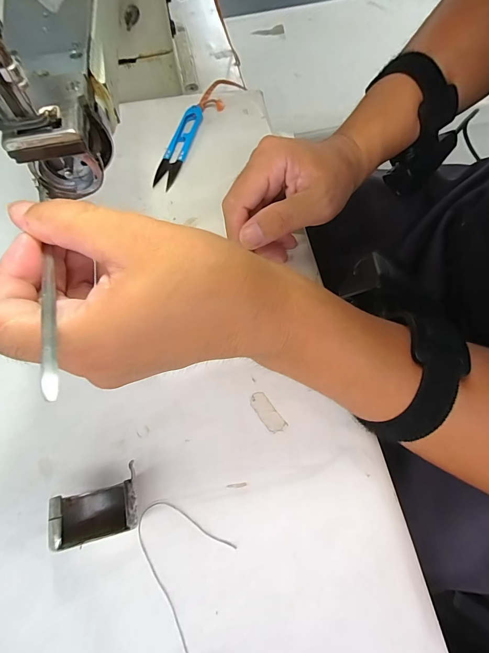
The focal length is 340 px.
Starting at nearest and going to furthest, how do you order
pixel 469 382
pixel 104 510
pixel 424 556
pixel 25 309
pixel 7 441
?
pixel 25 309 < pixel 469 382 < pixel 104 510 < pixel 7 441 < pixel 424 556

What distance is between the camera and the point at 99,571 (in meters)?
0.208

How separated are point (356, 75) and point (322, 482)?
2.681 ft

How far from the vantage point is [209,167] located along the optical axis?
1.083 ft

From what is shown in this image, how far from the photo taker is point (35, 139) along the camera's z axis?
15.0 centimetres

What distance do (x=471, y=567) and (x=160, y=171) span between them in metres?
0.456

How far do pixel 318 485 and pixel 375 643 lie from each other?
3.18 inches

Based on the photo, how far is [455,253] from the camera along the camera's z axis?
380mm

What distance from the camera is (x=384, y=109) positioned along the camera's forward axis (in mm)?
268

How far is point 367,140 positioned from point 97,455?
0.309 meters

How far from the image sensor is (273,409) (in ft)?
0.781

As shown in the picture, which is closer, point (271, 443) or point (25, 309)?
point (25, 309)

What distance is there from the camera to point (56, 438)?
0.235 m

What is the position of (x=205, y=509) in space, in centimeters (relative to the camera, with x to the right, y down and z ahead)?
(-2.5, 11.5, 21.3)

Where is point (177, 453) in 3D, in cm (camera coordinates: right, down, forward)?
(-4.5, 8.6, 22.8)

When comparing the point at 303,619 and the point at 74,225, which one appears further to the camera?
the point at 303,619

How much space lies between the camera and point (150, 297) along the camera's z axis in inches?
5.18

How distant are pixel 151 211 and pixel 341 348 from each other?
9.17 inches

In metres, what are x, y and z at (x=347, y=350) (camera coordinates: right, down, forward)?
(0.048, 0.011, 0.157)

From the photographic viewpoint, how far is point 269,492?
216 mm

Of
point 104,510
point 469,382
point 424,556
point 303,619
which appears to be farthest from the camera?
point 424,556

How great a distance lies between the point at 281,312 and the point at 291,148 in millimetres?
150

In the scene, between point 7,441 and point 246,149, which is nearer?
point 7,441
